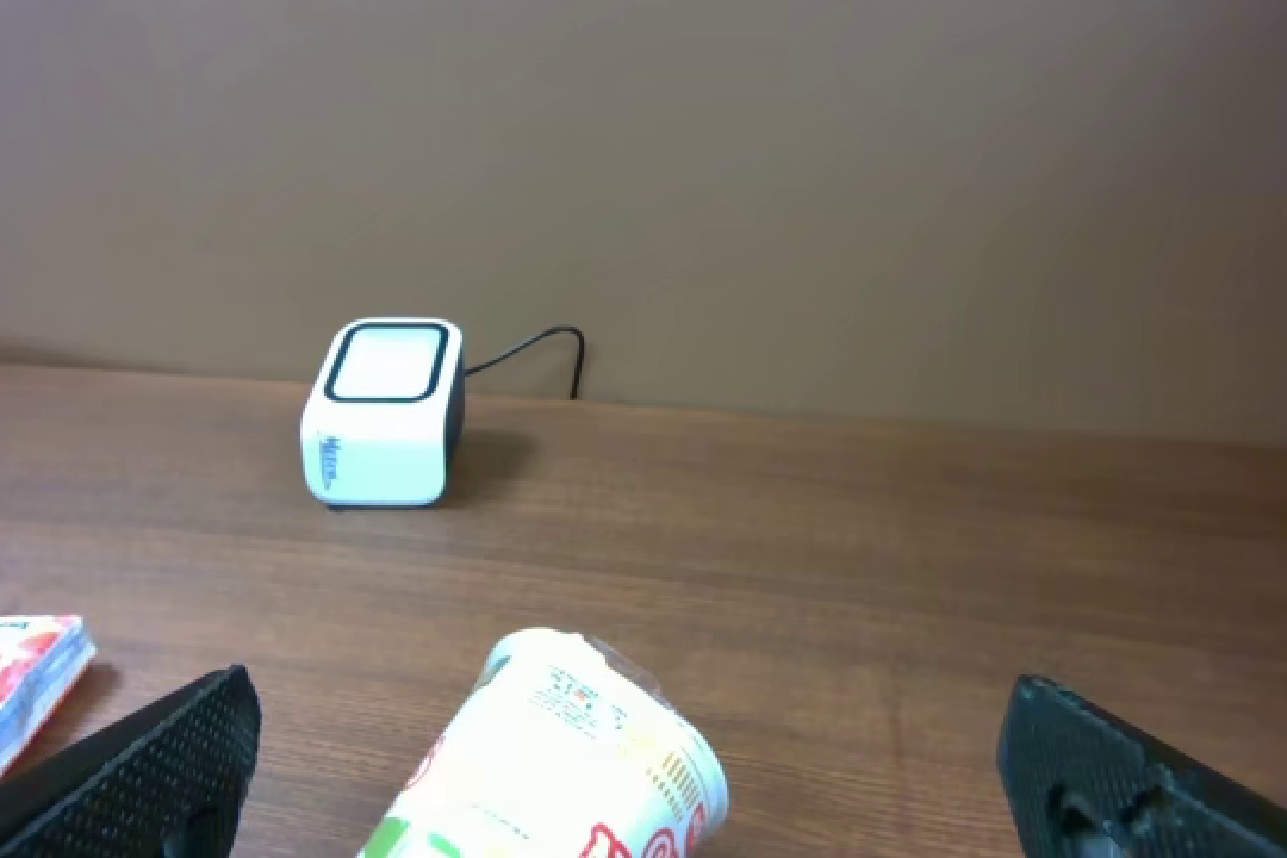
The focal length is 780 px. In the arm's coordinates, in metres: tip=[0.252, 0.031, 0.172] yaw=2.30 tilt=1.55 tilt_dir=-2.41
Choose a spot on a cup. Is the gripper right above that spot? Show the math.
Cup: pixel (570, 771)
Spot straight below the gripper: below the image
Gap right in the image ≈ -0.015 m
Gap up in the image ≈ 0.083 m
Image right, in the arm's axes = (cos(yaw), sin(yaw)) = (cos(2.30), sin(2.30)) = (-0.666, 0.746)
Image up, in the arm's axes = (-sin(yaw), cos(yaw)) = (-0.746, -0.666)
Move = gap right * image right + gap up * image up = -0.015 * (-0.666, 0.746) + 0.083 * (-0.746, -0.666) = (-0.052, -0.066) m
Goal = tip + move = (0.252, 0.031) + (-0.052, -0.066) = (0.200, -0.035) m
Length of the move = sqrt((-0.052)^2 + (-0.066)^2) = 0.084 m
Lined up (within 0.02 m)? 0.084 >= 0.02, so no
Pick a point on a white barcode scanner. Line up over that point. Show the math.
White barcode scanner: pixel (384, 408)
Spot straight below the gripper: below the image
Gap right in the image ≈ -0.155 m
Gap up in the image ≈ 0.369 m
Image right, in the arm's axes = (cos(yaw), sin(yaw)) = (cos(2.30), sin(2.30)) = (-0.666, 0.746)
Image up, in the arm's axes = (-sin(yaw), cos(yaw)) = (-0.746, -0.666)
Move = gap right * image right + gap up * image up = -0.155 * (-0.666, 0.746) + 0.369 * (-0.746, -0.666) = (-0.172, -0.361) m
Goal = tip + move = (0.252, 0.031) + (-0.172, -0.361) = (0.080, -0.330) m
Length of the move = sqrt((-0.172)^2 + (-0.361)^2) = 0.400 m
Lined up before the move (within 0.02 m)? 0.400 >= 0.02, so no
